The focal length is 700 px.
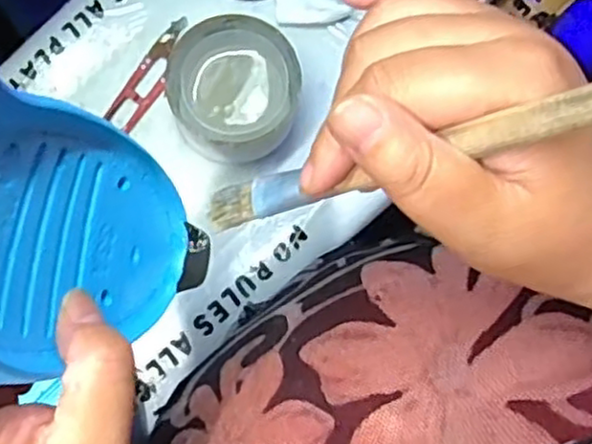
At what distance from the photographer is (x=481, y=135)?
201 mm

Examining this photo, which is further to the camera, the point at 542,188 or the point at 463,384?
the point at 463,384

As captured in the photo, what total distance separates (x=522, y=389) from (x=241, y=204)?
0.400 feet

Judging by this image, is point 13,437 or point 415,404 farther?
point 415,404

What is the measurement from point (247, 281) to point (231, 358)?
4.46 inches

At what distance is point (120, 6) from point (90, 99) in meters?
0.069

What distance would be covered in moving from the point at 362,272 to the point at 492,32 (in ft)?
0.513

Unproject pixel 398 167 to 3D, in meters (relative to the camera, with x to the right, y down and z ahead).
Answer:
(0.028, -0.015, 0.197)

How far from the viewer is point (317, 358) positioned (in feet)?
1.008

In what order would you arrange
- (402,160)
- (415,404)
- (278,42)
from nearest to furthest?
1. (402,160)
2. (415,404)
3. (278,42)

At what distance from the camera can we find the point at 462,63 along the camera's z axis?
202mm

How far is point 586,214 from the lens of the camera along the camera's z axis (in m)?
0.217

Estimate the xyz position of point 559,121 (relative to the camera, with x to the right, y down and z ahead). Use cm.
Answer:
(6.7, -2.7, 18.8)

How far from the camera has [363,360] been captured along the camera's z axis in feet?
0.979

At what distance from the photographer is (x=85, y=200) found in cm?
24.2

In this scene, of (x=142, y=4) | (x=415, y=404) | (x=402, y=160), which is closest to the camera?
(x=402, y=160)

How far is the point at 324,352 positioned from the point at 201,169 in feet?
0.644

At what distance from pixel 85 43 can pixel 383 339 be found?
29.2 centimetres

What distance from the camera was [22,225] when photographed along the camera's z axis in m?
0.212

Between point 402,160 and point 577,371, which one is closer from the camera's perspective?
point 402,160

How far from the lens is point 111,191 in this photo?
25.5 centimetres

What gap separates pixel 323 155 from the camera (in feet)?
0.724

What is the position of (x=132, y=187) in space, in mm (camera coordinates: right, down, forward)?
(-63, -14, 264)
